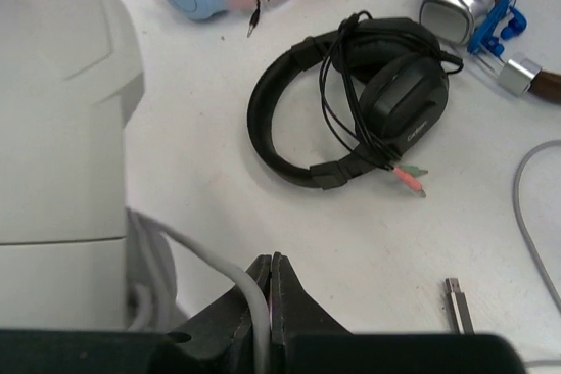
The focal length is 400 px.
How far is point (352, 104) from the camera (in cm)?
32.8
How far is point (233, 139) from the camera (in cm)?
42.8
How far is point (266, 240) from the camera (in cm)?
38.2
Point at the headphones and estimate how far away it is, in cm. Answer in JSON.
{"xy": [392, 54], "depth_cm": 32.2}
